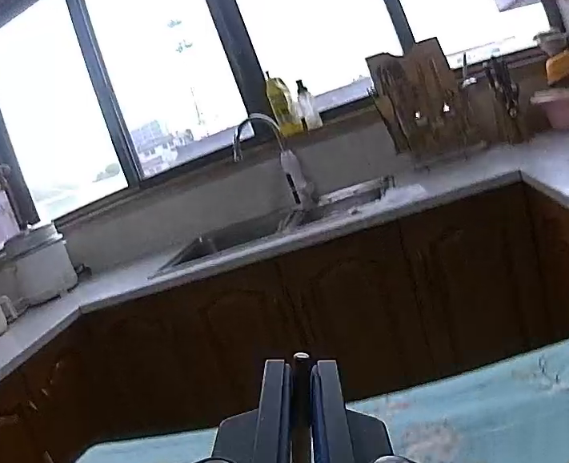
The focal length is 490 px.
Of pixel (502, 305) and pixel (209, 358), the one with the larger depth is pixel (209, 358).
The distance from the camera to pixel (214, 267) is 141 cm.
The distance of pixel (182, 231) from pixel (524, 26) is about 169 cm.
